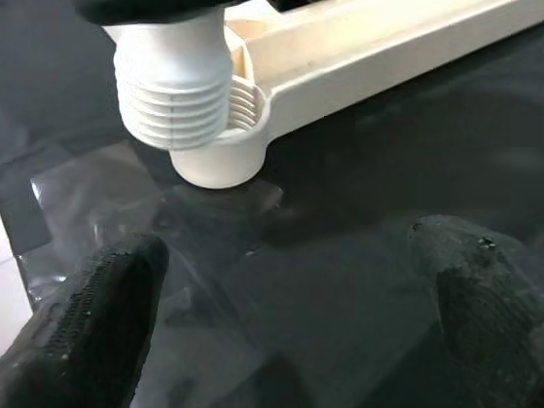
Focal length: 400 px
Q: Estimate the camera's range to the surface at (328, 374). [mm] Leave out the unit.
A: 155
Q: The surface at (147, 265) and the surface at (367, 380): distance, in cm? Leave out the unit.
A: 11.1
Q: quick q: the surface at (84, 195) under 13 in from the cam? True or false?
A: true
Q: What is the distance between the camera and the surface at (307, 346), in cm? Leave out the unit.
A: 16.1
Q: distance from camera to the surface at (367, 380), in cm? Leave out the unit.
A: 15.5
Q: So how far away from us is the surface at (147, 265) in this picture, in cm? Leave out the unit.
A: 8.5
